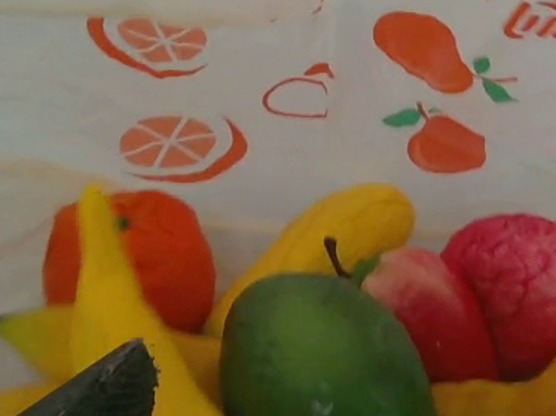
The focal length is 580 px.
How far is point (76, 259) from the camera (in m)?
0.225
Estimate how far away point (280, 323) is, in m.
0.177
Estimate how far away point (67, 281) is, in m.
0.222
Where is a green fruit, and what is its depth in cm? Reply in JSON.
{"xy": [323, 378], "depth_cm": 16.5}
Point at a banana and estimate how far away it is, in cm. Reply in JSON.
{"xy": [369, 217], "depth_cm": 27.4}
